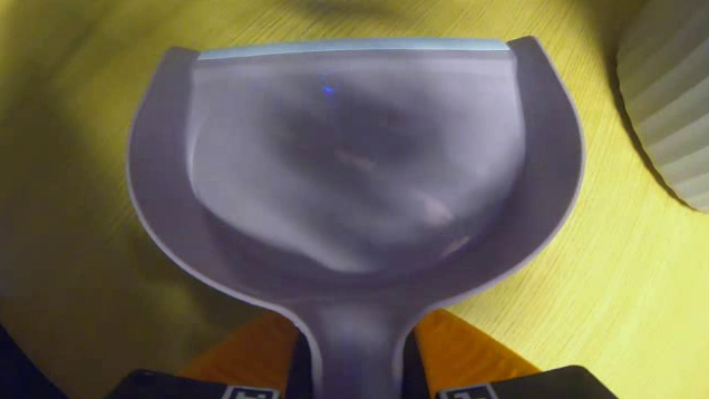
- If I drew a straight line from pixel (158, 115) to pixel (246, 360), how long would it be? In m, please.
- 0.138 metres
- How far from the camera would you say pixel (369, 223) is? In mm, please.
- 170 millimetres
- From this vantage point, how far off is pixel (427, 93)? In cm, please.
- 16.8 centimetres
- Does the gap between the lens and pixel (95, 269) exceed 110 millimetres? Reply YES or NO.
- YES
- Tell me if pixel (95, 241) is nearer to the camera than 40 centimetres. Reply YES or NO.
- YES
